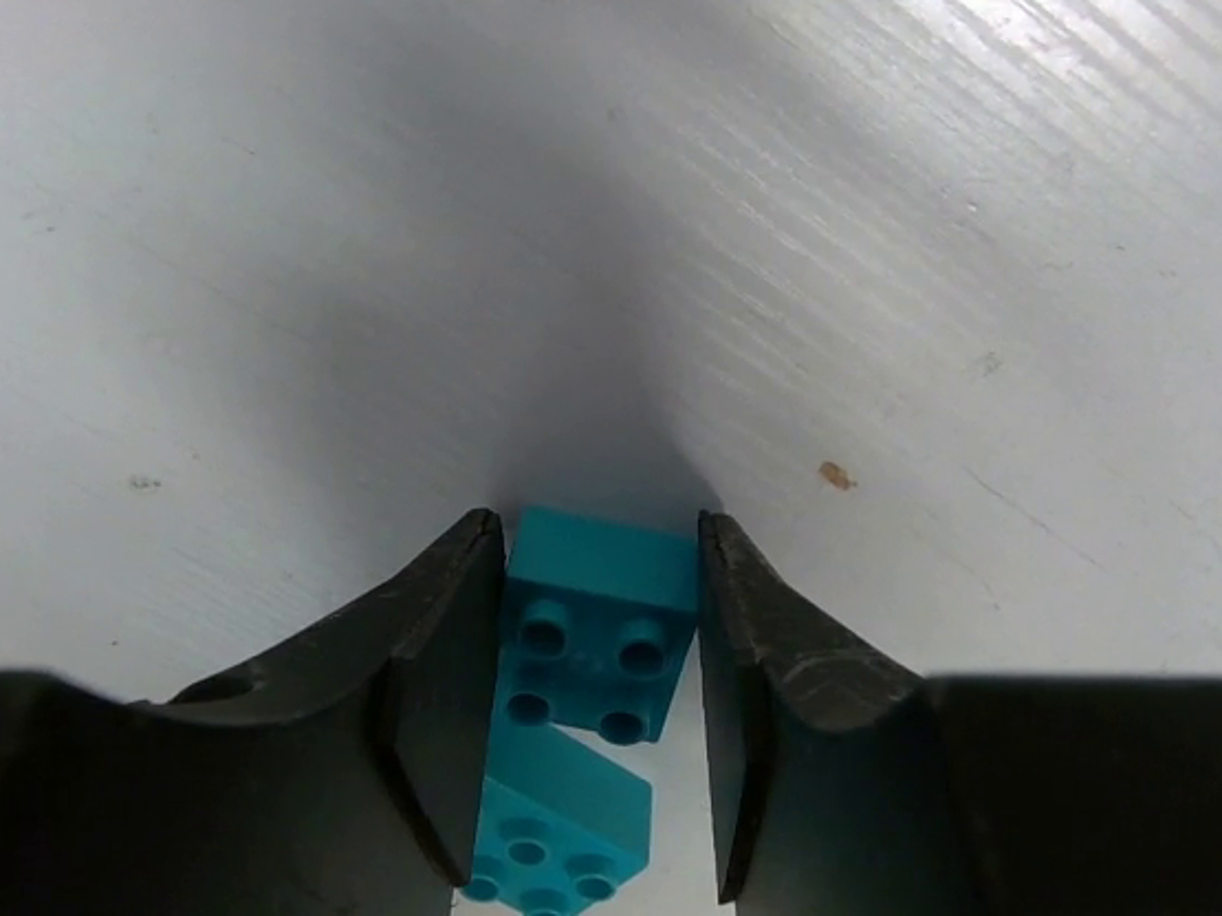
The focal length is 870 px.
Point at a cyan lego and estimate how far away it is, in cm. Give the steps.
Location: (602, 593)
Edges: (576, 724), (615, 525)
Span in pixels = sqrt((615 - 576)^2 + (724 - 525)^2) = 203 px
Actual span ≈ 3.4 cm
Distance = focal length * actual span / span in pixels = 870 * 3.4 / 203 = 14.6 cm
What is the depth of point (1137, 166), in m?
0.116
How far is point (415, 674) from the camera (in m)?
0.084
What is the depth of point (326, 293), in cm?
13.2
